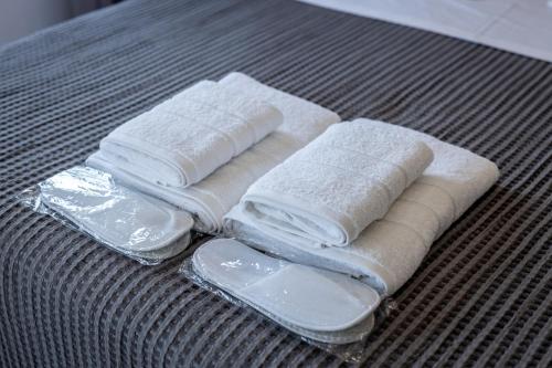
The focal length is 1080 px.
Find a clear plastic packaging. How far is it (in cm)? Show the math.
Location: (290, 295)
Edges: (189, 258), (372, 328)
Apparent size = sqrt((372 - 189)^2 + (328 - 258)^2) = 196 px
Physical size ≈ 26.8 cm
Depth = focal length * physical size / apparent size = 1080 * 26.8 / 196 = 147.7 cm
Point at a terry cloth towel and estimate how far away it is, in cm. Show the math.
Location: (397, 225)
Edges: (258, 248), (497, 175)
Apparent size = sqrt((497 - 258)^2 + (248 - 175)^2) = 250 px
Physical size ≈ 36.4 cm
Depth = focal length * physical size / apparent size = 1080 * 36.4 / 250 = 157.2 cm
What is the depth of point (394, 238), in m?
1.528
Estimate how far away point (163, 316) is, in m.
1.468
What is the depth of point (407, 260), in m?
1.512
